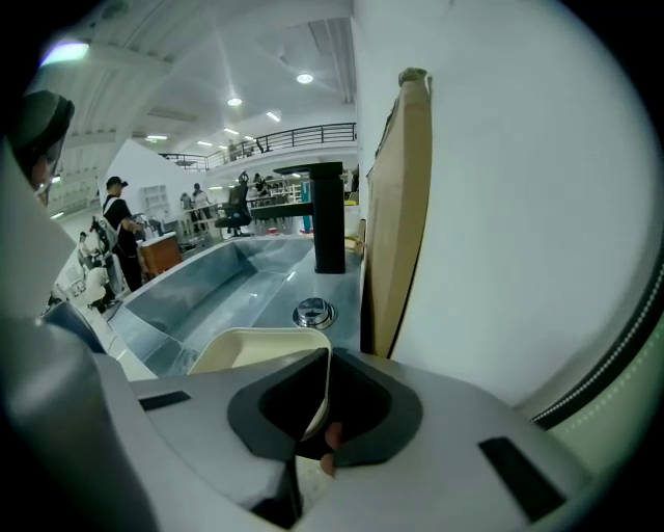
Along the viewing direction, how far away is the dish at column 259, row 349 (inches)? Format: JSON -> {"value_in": 6.1}
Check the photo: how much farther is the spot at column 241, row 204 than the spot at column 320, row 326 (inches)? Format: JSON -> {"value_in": 77.9}
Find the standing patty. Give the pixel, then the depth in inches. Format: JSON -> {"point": null, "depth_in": null}
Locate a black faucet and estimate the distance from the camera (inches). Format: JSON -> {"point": [327, 217], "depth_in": 8.8}
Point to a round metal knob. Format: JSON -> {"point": [312, 311]}
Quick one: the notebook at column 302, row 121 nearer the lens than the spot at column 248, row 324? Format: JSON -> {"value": null}
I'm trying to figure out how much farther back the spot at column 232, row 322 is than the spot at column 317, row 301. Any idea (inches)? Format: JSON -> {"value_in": 5.6}
